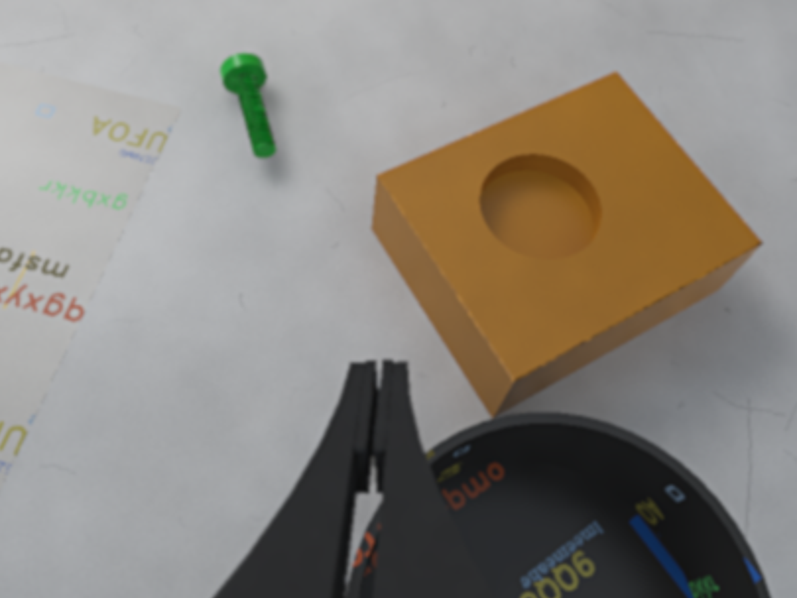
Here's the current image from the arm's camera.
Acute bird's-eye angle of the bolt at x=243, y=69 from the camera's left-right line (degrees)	73
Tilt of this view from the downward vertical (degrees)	26
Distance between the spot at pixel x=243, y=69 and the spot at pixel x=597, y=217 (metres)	0.126
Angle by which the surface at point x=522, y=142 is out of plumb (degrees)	90
